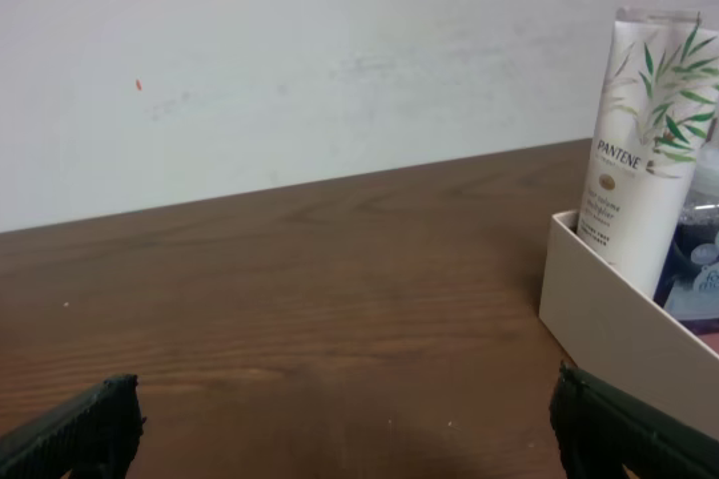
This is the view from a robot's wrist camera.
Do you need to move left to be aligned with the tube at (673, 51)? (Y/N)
N.

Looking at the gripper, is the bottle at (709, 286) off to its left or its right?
Right.

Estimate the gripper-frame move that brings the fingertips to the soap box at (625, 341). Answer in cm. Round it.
Right by 16 cm, down by 8 cm and forward by 11 cm.

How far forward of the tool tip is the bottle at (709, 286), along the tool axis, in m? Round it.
0.16 m.

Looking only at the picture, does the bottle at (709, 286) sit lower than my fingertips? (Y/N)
N.

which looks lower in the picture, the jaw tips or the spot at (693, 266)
The jaw tips.

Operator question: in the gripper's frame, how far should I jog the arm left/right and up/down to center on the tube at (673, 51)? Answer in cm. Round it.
Right by 16 cm and up by 6 cm.

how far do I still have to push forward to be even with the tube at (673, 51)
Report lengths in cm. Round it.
15 cm.

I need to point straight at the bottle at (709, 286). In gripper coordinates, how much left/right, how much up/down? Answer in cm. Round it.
Right by 24 cm and down by 7 cm.

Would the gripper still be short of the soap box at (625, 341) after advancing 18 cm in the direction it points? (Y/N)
N.

